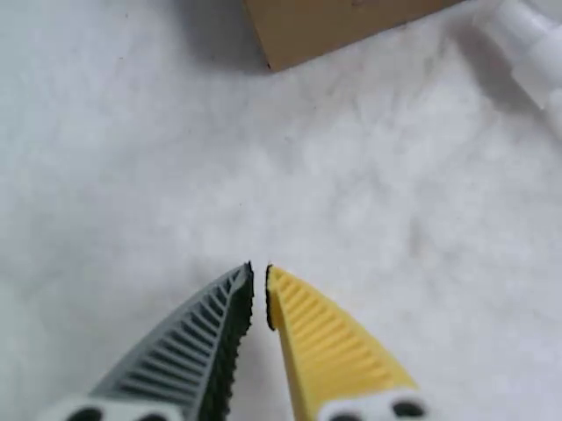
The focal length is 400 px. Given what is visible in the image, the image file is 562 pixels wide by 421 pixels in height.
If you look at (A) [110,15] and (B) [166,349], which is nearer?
(B) [166,349]

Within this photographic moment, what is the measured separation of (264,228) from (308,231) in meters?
0.02

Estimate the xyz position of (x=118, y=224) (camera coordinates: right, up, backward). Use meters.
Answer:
(-0.072, -0.005, -0.174)

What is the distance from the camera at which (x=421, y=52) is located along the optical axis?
166 millimetres

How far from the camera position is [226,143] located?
0.570 ft

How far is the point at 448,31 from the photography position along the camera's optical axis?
6.50 inches

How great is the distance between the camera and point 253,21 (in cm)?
13.5

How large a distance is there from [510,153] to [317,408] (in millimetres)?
121

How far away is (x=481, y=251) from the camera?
0.466 feet

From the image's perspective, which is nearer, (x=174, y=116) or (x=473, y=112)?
(x=473, y=112)

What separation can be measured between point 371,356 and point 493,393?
68mm

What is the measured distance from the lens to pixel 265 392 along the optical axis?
0.14m

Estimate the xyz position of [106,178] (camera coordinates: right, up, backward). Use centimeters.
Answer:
(-8.0, 1.6, -18.1)

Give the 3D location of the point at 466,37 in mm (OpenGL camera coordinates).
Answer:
(76, 72, -163)

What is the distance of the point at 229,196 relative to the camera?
0.17 m

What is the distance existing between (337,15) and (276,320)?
10.9cm

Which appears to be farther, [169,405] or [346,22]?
[346,22]

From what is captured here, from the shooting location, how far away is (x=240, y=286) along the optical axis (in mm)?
118

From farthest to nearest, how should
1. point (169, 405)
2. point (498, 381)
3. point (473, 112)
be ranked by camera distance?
point (473, 112)
point (498, 381)
point (169, 405)

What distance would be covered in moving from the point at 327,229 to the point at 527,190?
0.240ft

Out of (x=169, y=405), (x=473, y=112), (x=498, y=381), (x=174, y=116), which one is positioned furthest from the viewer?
(x=174, y=116)

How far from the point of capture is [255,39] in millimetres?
183

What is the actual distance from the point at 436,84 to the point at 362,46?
0.04 meters
